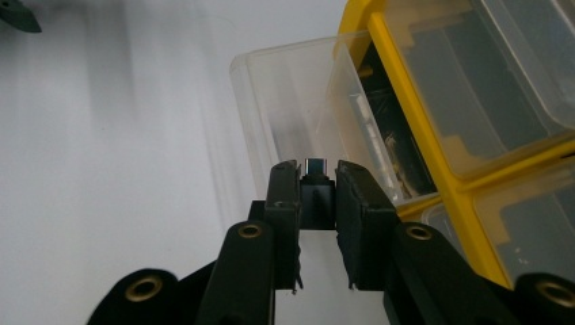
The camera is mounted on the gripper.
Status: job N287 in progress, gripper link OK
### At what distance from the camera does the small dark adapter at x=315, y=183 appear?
about 0.100 meters

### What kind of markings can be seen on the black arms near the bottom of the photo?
They have round, brass-coloured rings set into them.

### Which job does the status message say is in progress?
Job N287

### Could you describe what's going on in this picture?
A black gripper is holding a small dark object with a metallic tip above a pale surface. Behind it is a yellow-framed organizer with clear plastic drawers, and one of the drawers appears to be pulled open. A bit of something dark green shows in the top left corner.

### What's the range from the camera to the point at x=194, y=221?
about 0.257 meters

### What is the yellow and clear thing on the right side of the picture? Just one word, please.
Organizer

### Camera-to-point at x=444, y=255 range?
about 0.062 meters

